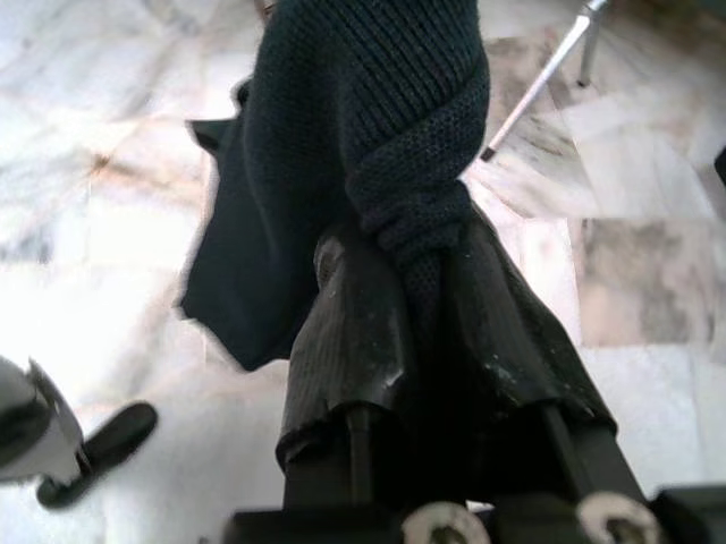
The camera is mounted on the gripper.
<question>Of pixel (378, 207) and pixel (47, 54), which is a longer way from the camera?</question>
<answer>pixel (47, 54)</answer>
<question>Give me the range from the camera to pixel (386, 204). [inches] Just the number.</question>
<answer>2.7</answer>
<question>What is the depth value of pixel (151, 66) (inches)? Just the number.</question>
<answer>44.5</answer>
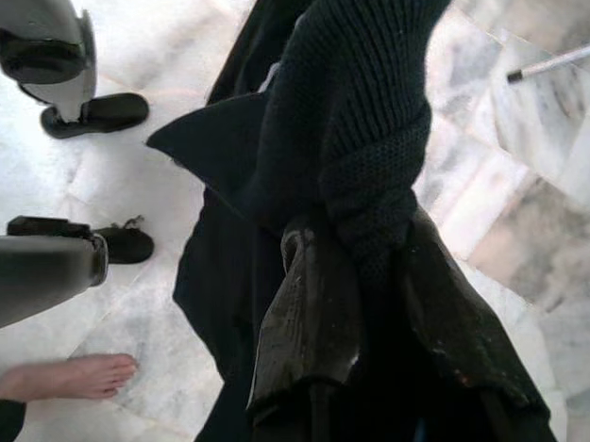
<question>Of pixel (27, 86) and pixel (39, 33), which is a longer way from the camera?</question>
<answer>pixel (27, 86)</answer>
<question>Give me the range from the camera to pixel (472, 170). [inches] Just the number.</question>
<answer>37.3</answer>
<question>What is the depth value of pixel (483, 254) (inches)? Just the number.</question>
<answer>37.5</answer>
